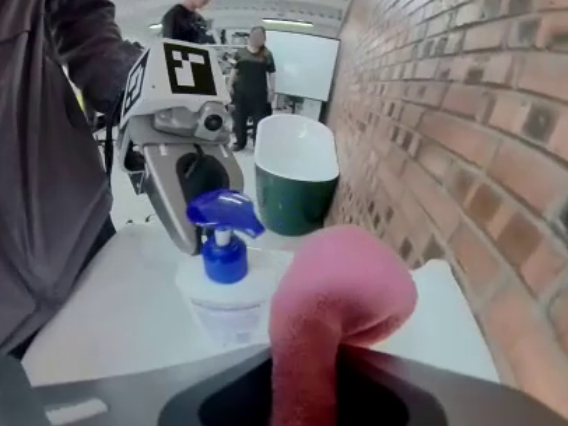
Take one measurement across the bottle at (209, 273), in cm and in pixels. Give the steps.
Real size ≈ 6.6 cm
Edges: (176, 283), (264, 259)
Apparent size = sqrt((264 - 176)^2 + (283 - 259)^2) = 91 px
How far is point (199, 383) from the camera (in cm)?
6.2
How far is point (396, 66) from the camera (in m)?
0.555
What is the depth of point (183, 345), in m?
0.201
